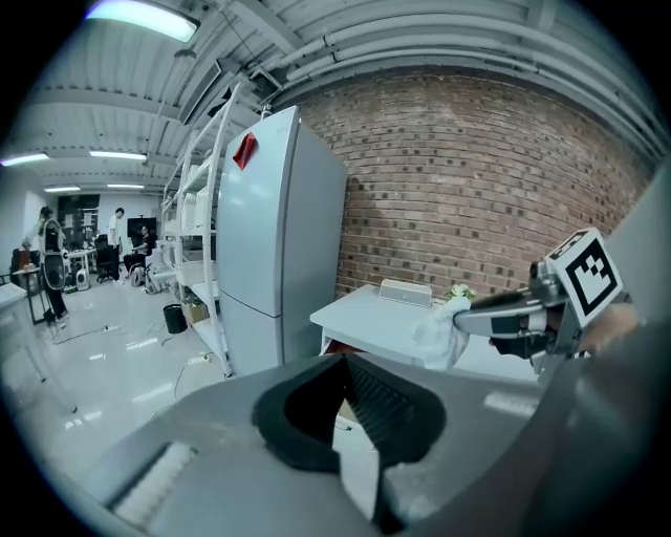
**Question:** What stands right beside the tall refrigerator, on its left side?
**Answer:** A white metal shelving unit stands next to it on the left.

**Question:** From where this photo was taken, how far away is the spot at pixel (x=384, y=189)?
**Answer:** roughly 88.2 centimeters

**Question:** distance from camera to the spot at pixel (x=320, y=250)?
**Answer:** roughly 81.0 centimeters

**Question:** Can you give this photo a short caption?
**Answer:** A wide fisheye view of an open indoor workspace, with a gripper working at a table.

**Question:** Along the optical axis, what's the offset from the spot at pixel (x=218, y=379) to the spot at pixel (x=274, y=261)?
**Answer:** roughly -29.6 centimeters

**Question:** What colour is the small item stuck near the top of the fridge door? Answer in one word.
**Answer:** Red

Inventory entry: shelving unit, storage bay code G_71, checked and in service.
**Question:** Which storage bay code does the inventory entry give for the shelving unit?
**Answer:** The entry gives the storage bay code G_71.

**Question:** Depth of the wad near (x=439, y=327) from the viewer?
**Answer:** roughly 16.7 centimeters

